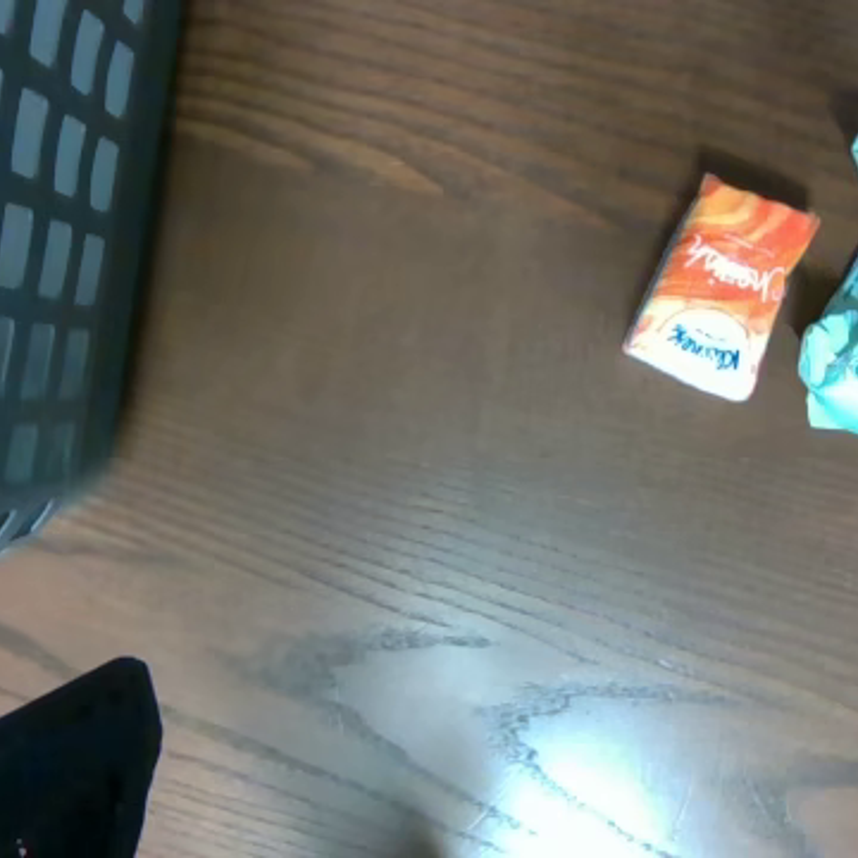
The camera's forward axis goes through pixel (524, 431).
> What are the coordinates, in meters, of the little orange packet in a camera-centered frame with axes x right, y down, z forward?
0.065, -0.037, 0.286
